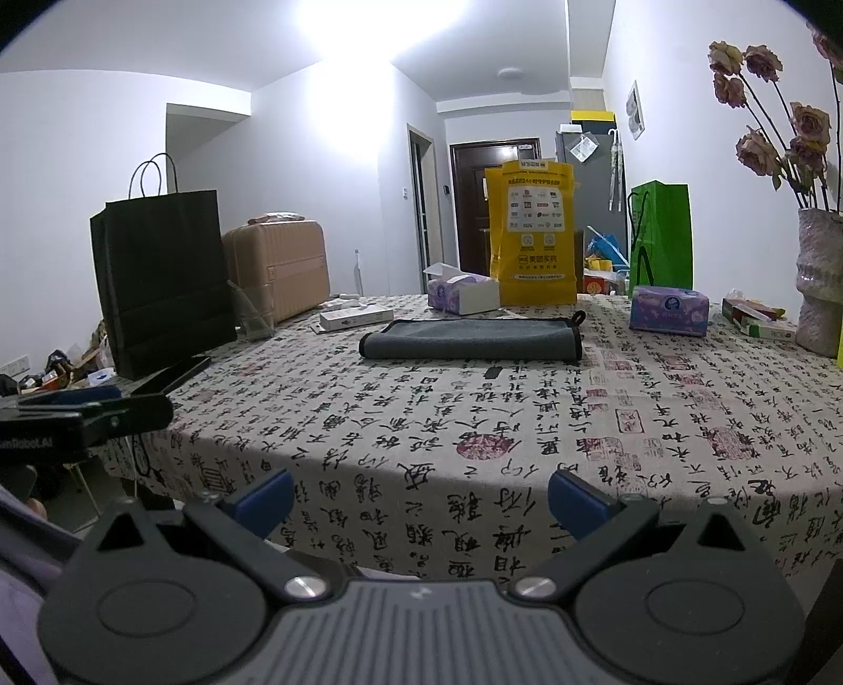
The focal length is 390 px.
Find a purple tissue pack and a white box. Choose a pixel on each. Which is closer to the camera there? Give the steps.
Purple tissue pack: at (659, 310), depth ≈ 52.1 cm
White box: at (352, 317), depth ≈ 71.7 cm
Depths: 52.1 < 71.7
Closer to the camera: purple tissue pack
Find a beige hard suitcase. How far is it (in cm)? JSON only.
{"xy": [282, 255], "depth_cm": 80.1}
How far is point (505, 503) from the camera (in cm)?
24.4
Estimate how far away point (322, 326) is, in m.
0.74
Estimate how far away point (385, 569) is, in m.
0.30
